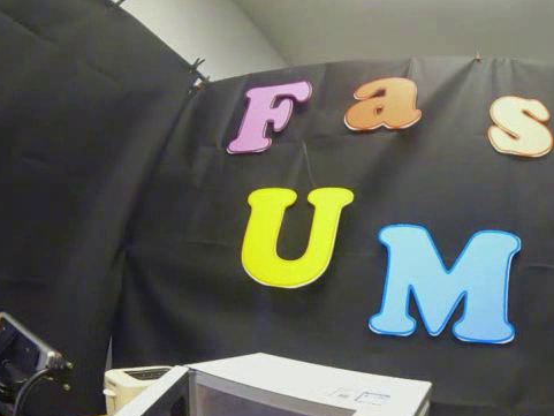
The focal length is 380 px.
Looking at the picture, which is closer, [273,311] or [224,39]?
[273,311]

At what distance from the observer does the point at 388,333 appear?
78.5 cm

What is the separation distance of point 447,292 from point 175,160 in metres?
1.06

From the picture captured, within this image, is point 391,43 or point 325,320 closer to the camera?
point 325,320

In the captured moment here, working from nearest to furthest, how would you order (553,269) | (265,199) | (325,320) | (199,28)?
1. (553,269)
2. (325,320)
3. (265,199)
4. (199,28)

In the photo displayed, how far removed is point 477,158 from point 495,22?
65.32 inches

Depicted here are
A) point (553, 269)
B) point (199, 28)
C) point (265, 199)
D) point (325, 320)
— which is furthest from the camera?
point (199, 28)

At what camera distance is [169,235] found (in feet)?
3.95

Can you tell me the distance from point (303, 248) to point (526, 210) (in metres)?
0.58

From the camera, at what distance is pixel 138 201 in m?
1.34

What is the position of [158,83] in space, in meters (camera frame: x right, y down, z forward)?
(-0.526, -0.585, 1.418)

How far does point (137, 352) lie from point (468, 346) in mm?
1015

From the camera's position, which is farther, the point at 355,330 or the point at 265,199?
the point at 265,199

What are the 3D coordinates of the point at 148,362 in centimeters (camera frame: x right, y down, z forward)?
(-45.9, 52.3, 107.0)

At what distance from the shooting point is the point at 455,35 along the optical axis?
78.43 inches

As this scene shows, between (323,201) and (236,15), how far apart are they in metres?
2.11

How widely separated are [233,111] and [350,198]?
63.6cm

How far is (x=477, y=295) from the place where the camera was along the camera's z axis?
720 mm

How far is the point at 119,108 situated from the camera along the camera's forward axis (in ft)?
4.20

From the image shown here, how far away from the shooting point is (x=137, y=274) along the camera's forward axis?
1.20 m

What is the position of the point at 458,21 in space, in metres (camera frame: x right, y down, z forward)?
(0.980, -1.408, 1.881)

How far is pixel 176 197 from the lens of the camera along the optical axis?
1263 mm

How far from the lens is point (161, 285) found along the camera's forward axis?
1.14 meters
